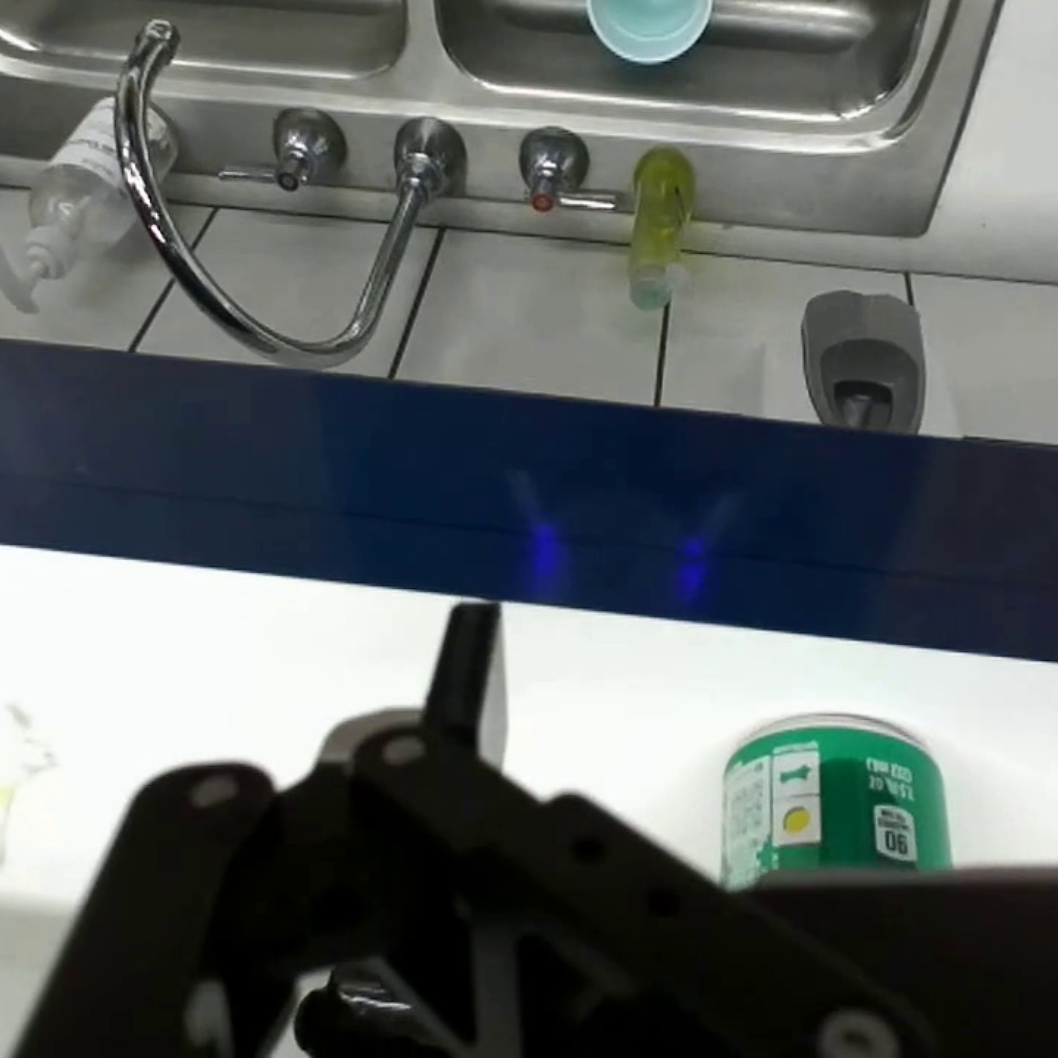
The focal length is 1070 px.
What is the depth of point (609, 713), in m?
0.285
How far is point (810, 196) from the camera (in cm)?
88.5
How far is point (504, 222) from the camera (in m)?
0.942
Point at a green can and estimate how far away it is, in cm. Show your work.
Location: (832, 776)
Endpoints: (725, 806), (942, 785)
Size in pixels = √((942 - 725)² + (806 - 785)²) = 218 px
True size ≈ 5.4 cm
Distance from the camera = focal length × true size / size in pixels = 1070 × 5.4 / 218 = 26.5 cm
